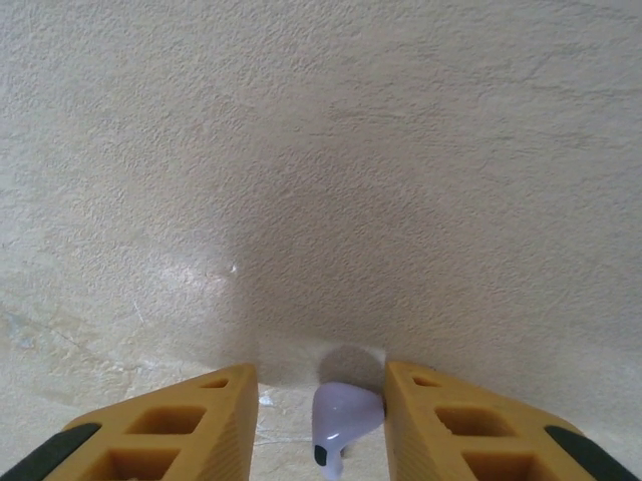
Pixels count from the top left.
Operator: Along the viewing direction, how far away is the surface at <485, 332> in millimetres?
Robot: 84
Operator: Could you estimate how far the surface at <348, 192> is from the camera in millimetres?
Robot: 78
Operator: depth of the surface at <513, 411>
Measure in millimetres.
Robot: 68
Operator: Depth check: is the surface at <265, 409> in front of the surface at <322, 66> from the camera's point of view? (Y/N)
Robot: N
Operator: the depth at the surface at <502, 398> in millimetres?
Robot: 73
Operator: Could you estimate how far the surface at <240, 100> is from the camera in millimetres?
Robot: 75
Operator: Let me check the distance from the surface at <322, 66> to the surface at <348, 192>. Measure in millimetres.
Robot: 24
